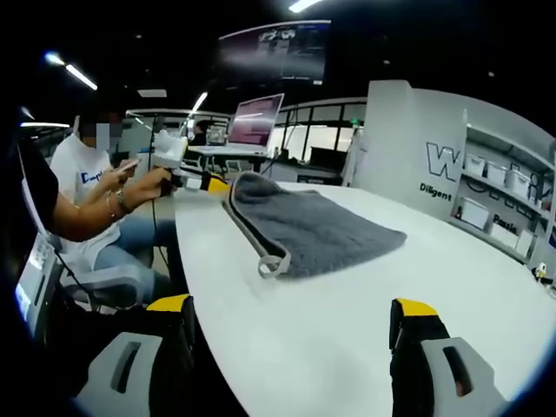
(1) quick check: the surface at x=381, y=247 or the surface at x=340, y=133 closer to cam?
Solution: surface at x=381, y=247
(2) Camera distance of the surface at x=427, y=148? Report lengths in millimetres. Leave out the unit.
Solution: 1994
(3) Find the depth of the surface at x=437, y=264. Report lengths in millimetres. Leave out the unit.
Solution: 286
